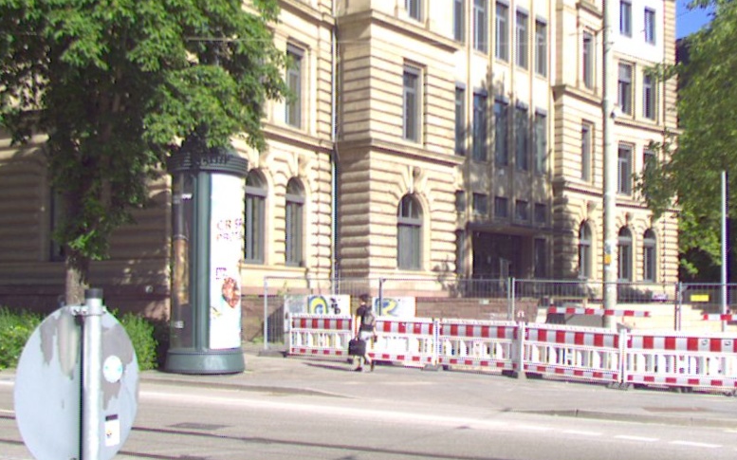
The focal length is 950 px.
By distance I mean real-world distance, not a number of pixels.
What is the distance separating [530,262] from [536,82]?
828 cm

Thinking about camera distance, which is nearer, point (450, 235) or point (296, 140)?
point (296, 140)

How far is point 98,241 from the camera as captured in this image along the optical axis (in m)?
20.1

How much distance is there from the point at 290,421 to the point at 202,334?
7.26 m

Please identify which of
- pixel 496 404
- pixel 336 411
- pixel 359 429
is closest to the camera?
pixel 359 429

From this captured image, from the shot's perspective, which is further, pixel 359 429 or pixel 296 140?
pixel 296 140

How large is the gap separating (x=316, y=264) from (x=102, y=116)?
15.3 meters

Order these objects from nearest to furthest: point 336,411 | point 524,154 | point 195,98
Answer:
point 336,411 → point 195,98 → point 524,154

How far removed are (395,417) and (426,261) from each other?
77.8 ft

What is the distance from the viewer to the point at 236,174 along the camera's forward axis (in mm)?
19235

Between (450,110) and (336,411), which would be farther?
(450,110)

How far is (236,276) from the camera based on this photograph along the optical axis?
63.4 feet

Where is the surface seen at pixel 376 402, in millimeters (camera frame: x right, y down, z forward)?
(128, 2731, 15313)

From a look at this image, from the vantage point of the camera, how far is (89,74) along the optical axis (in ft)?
62.5

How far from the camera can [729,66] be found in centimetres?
2856

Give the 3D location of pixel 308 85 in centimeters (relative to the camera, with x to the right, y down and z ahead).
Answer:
(-213, -496, 3386)

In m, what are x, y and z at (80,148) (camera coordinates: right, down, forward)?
(-6.19, -1.70, 20.25)

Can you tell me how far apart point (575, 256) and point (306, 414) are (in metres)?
34.9

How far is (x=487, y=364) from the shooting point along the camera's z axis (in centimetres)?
1996

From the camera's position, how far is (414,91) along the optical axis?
36724 mm

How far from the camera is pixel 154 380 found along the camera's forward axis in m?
18.0

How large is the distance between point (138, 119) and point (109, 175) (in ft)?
4.20

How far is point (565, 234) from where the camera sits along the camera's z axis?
4207cm
